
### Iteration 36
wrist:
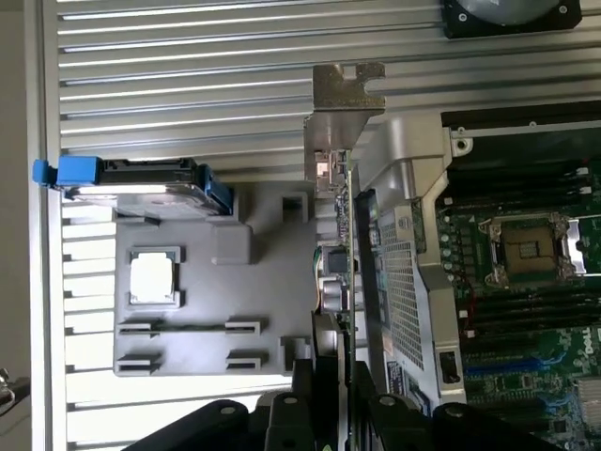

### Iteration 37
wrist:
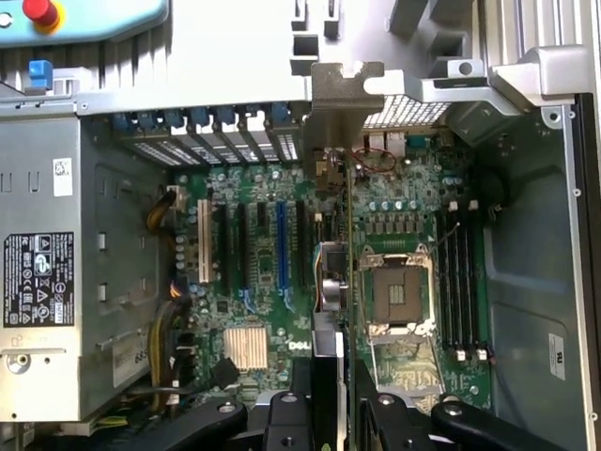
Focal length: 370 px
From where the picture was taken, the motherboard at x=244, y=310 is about 389 mm away.
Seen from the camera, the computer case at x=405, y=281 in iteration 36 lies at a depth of 287 mm.
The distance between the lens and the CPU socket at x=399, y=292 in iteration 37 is 379 mm.
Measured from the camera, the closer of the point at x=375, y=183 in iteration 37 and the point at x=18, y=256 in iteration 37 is the point at x=18, y=256 in iteration 37.
